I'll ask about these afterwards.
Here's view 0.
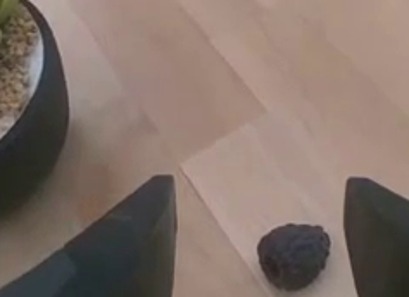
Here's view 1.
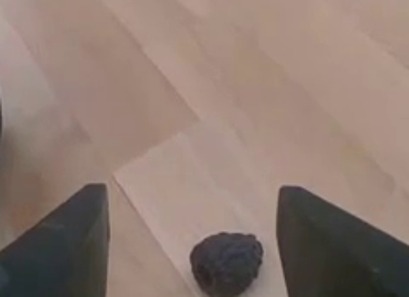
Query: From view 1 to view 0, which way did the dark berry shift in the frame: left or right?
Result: right
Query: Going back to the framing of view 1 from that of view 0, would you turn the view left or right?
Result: right
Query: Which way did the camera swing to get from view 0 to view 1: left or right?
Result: right
